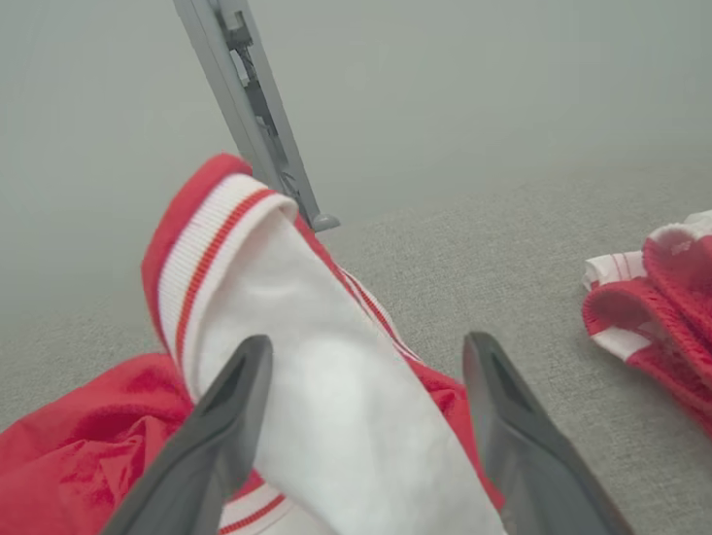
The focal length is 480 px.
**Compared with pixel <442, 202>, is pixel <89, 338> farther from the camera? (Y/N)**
N

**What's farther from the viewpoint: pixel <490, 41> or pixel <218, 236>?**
pixel <490, 41>

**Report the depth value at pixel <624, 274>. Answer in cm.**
21.0

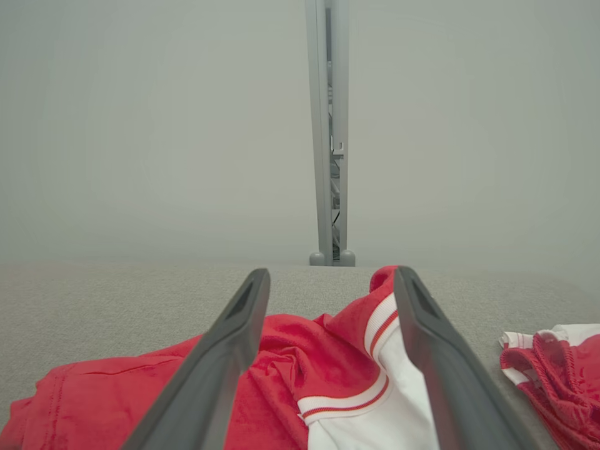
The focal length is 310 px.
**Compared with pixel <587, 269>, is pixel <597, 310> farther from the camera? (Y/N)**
N

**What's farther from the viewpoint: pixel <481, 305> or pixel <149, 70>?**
pixel <149, 70>

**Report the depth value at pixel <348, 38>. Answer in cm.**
59.9

